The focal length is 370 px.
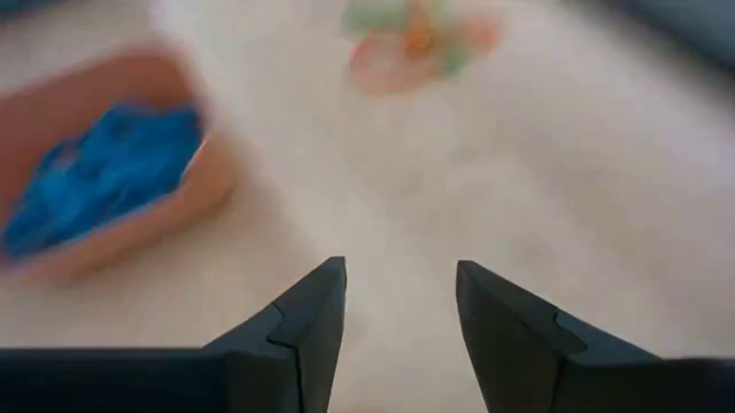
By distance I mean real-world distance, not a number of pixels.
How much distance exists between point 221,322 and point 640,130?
0.974ft

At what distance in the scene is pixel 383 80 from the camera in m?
0.284

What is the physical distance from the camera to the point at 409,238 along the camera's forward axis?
226 mm

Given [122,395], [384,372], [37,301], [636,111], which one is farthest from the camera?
[636,111]

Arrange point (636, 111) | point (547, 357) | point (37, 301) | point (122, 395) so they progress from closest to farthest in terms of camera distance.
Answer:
point (122, 395) → point (547, 357) → point (37, 301) → point (636, 111)

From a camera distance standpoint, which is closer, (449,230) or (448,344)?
(448,344)

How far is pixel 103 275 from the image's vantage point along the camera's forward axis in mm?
225

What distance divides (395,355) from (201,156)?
148 millimetres

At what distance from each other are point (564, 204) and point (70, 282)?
1.006ft

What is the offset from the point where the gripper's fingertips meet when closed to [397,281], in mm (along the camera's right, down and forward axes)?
(6, 24, 105)

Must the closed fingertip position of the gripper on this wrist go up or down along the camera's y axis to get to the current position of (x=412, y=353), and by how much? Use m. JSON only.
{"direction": "down", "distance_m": 0.059}

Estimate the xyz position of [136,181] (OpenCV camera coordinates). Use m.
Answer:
(-0.133, -0.015, 0.212)

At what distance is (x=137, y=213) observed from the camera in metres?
0.198

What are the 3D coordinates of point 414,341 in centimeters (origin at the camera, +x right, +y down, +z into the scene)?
(2.4, 7.2, 19.9)

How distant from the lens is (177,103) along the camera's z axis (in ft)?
0.844

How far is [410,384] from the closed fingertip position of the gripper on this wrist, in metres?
0.109

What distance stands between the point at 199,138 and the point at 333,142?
0.286 ft

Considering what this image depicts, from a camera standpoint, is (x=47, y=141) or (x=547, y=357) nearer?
(x=547, y=357)

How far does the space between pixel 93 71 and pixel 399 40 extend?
0.703 feet

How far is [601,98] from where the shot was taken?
0.266 m

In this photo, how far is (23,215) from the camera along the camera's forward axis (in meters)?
0.218

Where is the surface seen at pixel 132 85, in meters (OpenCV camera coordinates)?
(-0.151, -0.079, 0.237)

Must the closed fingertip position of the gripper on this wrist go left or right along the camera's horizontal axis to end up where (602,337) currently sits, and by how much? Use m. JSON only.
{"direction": "right", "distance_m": 0.029}

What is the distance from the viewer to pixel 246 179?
25.0 cm

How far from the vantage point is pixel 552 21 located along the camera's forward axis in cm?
30.4

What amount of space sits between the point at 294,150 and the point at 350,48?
10.6 cm

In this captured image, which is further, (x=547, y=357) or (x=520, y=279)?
(x=520, y=279)
